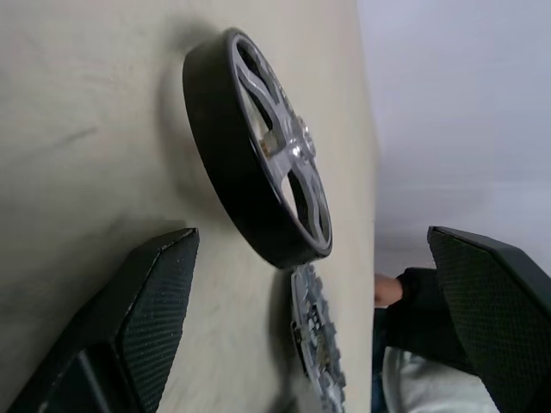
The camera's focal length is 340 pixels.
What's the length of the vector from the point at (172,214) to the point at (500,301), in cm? 8.5 centimeters
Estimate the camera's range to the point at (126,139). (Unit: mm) 85 millimeters
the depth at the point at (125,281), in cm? 6.6 centimeters
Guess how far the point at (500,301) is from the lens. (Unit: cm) 6.8 centimeters
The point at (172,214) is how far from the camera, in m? 0.101 meters
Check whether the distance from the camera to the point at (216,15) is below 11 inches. Yes
